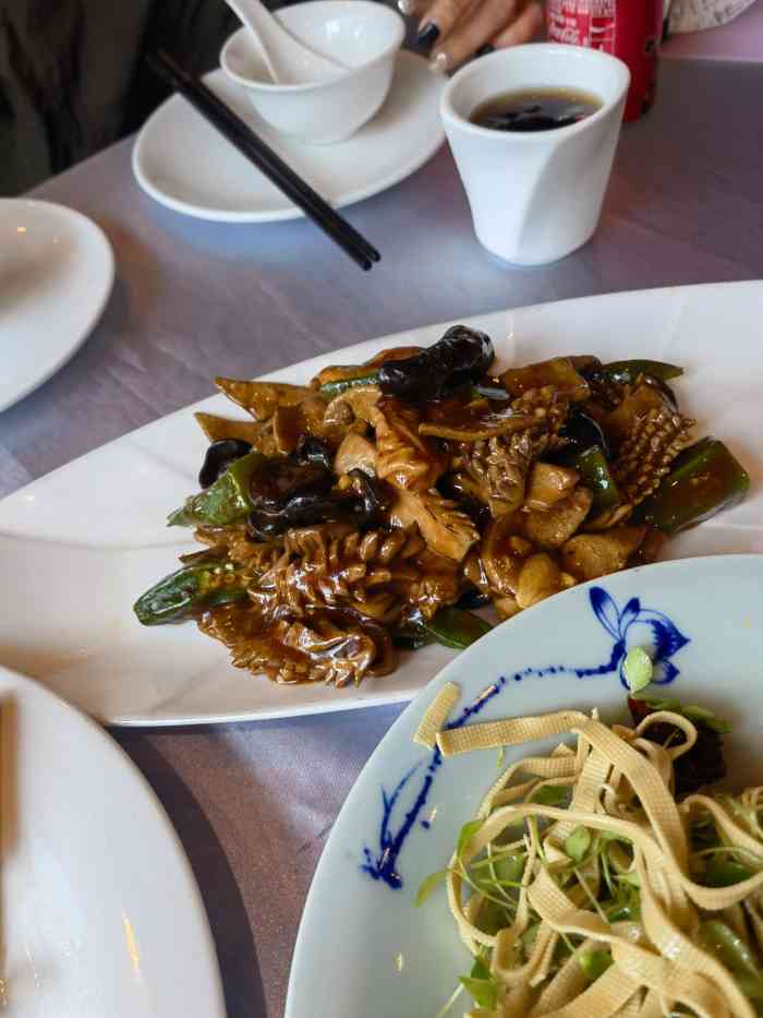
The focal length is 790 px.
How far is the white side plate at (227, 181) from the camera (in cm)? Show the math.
Edges: (131, 158), (443, 128)
Physical size ≈ 17.3 cm
Size in the image = √((443 - 131)² + (158 - 128)²) = 313 px
Distance from the camera = focal length · physical size / size in the image = 790 · 17.3 / 313 = 43.7 cm
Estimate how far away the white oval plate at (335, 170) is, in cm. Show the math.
Edges: (131, 159), (443, 125)
Physical size ≈ 17.3 cm
Size in the image = √((443 - 131)² + (159 - 125)²) = 314 px
Distance from the camera = focal length · physical size / size in the image = 790 · 17.3 / 314 = 43.5 cm
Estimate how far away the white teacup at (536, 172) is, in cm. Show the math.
Edges: (534, 43), (534, 265)
Physical size ≈ 10.0 cm
Size in the image = 265 - 43 = 222 px
Distance from the camera = focal length · physical size / size in the image = 790 · 10.0 / 222 = 35.6 cm
